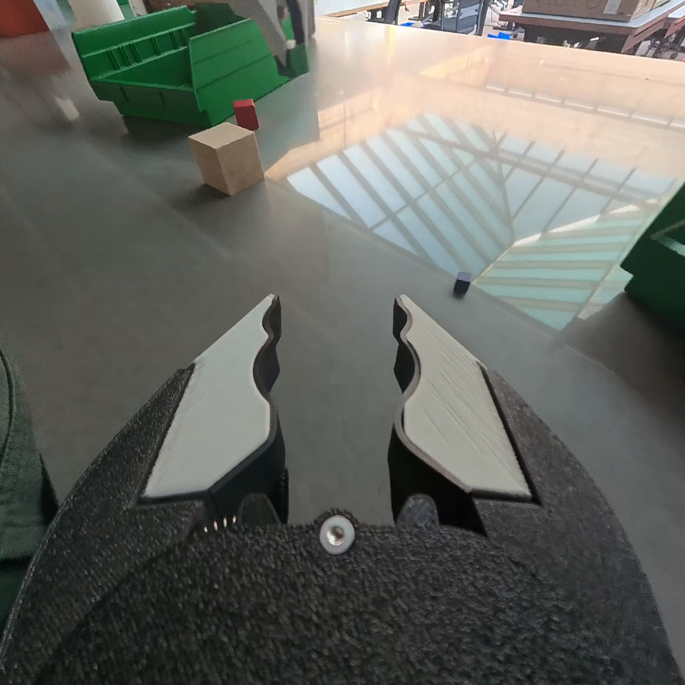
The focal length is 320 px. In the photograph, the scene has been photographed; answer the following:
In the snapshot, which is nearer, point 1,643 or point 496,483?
point 496,483

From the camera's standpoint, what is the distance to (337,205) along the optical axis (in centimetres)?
32.9

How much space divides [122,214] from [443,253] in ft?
1.093

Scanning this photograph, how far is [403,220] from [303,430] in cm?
22.6

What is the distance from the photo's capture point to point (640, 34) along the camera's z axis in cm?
175.8

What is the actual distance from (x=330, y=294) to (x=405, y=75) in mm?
599

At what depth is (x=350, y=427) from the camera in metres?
0.189

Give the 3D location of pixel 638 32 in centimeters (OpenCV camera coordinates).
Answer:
(168.2, -176.6, 173.6)

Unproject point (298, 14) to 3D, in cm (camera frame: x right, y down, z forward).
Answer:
(-4.5, -33.3, 30.6)

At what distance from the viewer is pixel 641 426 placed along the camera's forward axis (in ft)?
0.601

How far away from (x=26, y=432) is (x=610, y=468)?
1.056ft

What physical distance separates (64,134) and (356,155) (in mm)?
456

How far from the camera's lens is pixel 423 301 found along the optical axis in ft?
0.804

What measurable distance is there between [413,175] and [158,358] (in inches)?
12.80

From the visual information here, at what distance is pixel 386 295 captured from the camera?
25.0 cm

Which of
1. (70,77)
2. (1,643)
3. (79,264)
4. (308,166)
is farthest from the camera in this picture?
(70,77)

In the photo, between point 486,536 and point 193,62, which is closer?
point 486,536

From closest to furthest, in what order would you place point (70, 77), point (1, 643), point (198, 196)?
point (1, 643), point (198, 196), point (70, 77)

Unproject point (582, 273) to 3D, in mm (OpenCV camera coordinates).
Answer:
(195, -57, 257)

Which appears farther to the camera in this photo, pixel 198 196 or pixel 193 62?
pixel 193 62

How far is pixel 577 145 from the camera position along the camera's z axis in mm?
390

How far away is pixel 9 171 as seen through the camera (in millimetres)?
402

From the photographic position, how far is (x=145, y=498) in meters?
0.062
